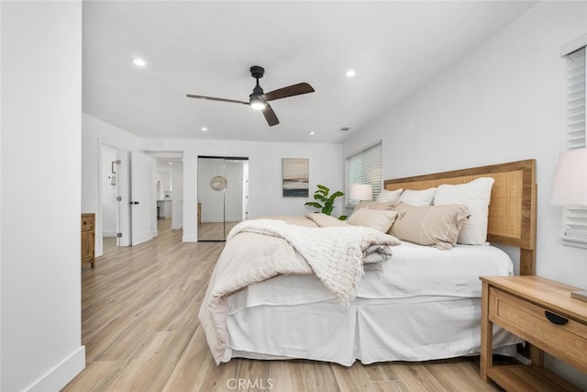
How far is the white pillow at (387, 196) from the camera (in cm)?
296.3
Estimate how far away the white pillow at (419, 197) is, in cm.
234.6
